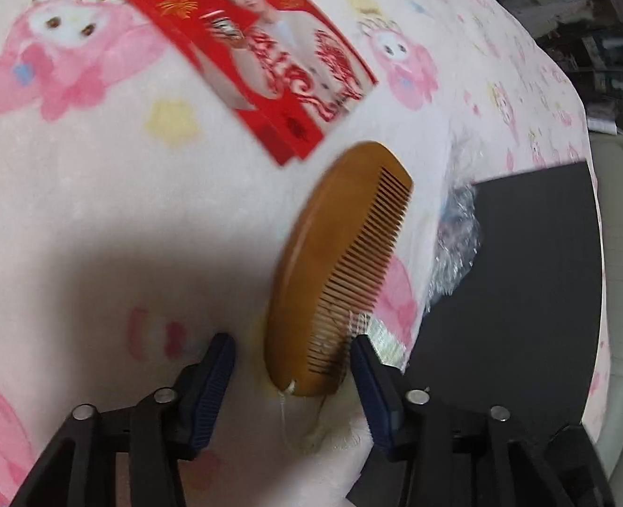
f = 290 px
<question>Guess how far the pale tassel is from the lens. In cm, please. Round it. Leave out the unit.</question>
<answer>12</answer>
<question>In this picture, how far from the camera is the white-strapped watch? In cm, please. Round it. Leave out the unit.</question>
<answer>Not in this picture.</answer>
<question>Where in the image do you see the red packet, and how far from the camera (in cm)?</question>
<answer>(244, 64), 10 cm</answer>
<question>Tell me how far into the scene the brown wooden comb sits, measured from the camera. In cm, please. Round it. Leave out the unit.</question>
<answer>12</answer>
